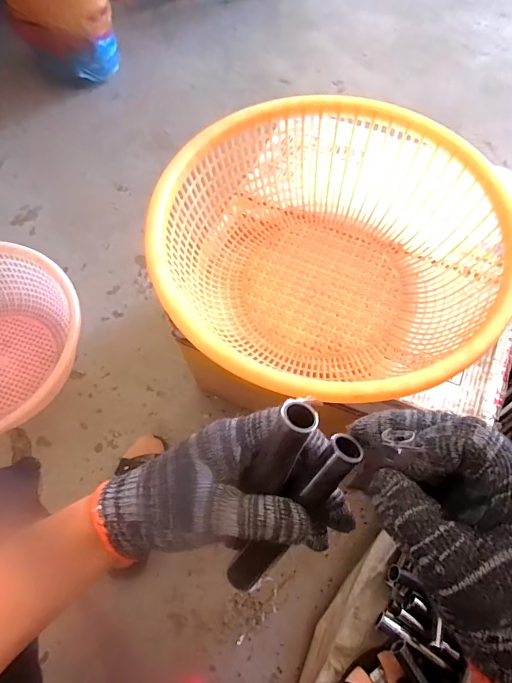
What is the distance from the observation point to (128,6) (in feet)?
4.38

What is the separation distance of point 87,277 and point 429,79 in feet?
3.51

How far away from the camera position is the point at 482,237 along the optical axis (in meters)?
0.48

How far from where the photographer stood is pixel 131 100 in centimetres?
120.7

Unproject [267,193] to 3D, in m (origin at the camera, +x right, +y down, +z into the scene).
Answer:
(0.018, -0.212, 0.607)

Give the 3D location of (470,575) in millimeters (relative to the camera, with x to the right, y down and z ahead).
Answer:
(95, 103, 164)

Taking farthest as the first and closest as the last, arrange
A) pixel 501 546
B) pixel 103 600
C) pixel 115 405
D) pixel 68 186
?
1. pixel 68 186
2. pixel 115 405
3. pixel 103 600
4. pixel 501 546

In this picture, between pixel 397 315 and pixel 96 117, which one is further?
pixel 96 117

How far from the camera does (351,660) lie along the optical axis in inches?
23.03

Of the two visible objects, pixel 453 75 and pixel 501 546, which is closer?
pixel 501 546

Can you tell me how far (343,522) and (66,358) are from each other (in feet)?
2.10

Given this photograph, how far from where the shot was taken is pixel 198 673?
0.58 m

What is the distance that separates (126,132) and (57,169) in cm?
21.8

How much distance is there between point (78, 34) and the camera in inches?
43.29

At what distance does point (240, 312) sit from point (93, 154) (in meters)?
0.84

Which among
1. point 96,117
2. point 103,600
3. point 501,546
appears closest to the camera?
point 501,546

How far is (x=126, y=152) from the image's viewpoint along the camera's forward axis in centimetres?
115.5

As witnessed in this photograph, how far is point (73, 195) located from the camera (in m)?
1.05

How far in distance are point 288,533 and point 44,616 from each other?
15.3 centimetres

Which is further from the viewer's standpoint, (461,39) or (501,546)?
(461,39)

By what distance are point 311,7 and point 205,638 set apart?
1.70 m

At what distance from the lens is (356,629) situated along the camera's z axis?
1.969ft

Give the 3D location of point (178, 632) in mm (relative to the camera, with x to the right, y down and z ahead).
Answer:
(-127, 480, 626)
